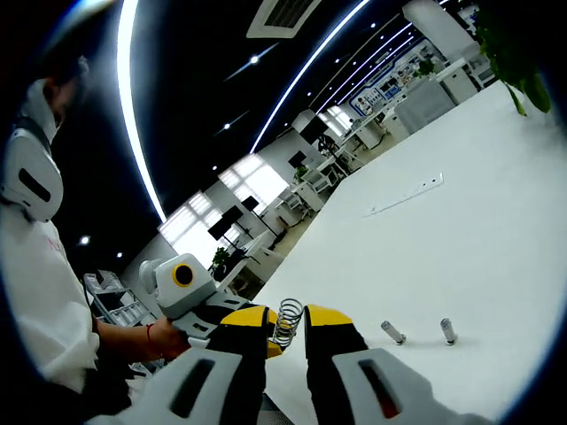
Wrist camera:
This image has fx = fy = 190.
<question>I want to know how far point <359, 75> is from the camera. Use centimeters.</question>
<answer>Relative to the camera, point <359, 75> sits at a depth of 496.6 cm.</answer>
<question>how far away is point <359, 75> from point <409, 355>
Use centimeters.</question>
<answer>A straight line from point <409, 355> to point <359, 75> would be 769.0 cm long.</answer>
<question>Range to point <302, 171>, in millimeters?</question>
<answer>The camera is separated from point <302, 171> by 4329 mm.</answer>
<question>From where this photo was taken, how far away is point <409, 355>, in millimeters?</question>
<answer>Along the camera's viewing axis, point <409, 355> is 154 mm out.</answer>
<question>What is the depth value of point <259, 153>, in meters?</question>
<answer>The range from the camera to point <259, 153> is 5.658 m.</answer>
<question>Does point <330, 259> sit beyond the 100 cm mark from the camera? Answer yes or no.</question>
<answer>No</answer>
